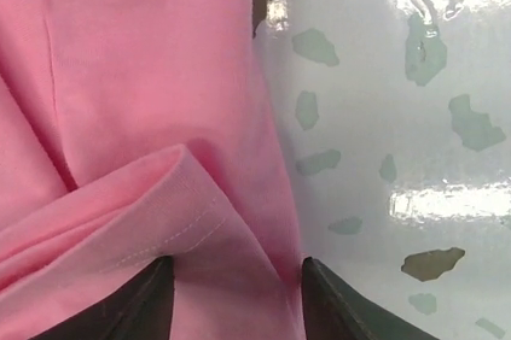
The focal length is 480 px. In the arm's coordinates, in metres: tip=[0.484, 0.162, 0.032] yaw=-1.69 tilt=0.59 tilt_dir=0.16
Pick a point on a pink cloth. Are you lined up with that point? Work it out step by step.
Pink cloth: at (62, 62)
Going straight down, the gripper lands at: (235, 270)
Gap right in the image ≈ -0.054 m
Gap up in the image ≈ 0.062 m
Image right, in the arm's axes = (cos(yaw), sin(yaw)) = (cos(-1.69), sin(-1.69)) = (-0.119, -0.993)
Image up, in the arm's axes = (-sin(yaw), cos(yaw)) = (0.993, -0.119)
Move = gap right · image right + gap up · image up = -0.054 · (-0.119, -0.993) + 0.062 · (0.993, -0.119) = (0.068, 0.046) m
Goal = tip + move = (0.484, 0.162) + (0.068, 0.046) = (0.552, 0.208) m
Distance to move = √(0.068² + 0.046²) = 0.082 m
Lined up (within 0.02 m)? 0.082 ≥ 0.02, so no
